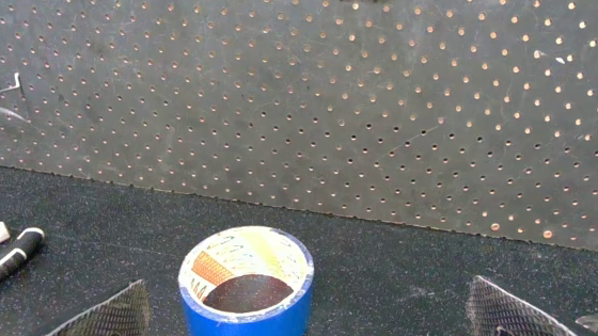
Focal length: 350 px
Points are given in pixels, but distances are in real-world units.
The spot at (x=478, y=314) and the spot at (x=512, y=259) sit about 28 cm from each other.
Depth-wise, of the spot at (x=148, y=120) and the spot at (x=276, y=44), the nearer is the spot at (x=276, y=44).
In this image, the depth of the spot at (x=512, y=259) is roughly 32 cm.
